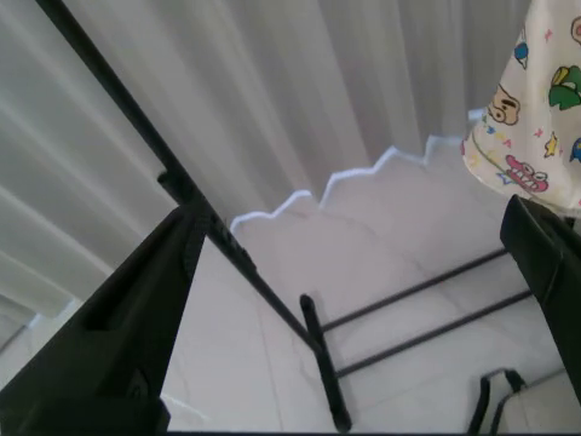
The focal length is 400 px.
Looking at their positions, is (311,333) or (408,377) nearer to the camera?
(408,377)

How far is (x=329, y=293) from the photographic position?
1.21 meters

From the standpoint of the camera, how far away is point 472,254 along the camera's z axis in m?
1.12

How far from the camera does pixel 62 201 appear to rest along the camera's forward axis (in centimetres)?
130.6

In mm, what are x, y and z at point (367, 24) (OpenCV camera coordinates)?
(223, -557, 1114)

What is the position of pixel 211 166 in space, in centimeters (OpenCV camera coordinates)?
(-26.1, -17.4, 135.0)

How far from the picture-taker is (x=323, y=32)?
3.600ft

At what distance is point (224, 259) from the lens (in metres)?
1.46

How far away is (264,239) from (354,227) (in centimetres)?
33.3

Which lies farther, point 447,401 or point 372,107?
point 372,107

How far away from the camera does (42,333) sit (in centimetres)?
153.2

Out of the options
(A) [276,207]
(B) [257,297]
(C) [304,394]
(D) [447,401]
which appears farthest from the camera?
(A) [276,207]

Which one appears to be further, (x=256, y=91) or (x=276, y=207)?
(x=276, y=207)

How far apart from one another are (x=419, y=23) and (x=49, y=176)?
1201 millimetres

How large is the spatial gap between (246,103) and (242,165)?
222mm

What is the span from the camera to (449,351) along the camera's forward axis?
97.6 cm

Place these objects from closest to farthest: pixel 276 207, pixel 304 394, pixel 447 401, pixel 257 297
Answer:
1. pixel 447 401
2. pixel 304 394
3. pixel 257 297
4. pixel 276 207

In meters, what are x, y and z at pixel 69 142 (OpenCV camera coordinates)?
(-0.625, -0.216, 1.172)

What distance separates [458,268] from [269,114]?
2.418ft

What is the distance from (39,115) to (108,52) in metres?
0.26

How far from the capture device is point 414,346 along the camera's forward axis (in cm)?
101.6

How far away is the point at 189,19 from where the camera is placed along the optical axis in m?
1.02

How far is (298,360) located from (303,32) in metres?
0.93
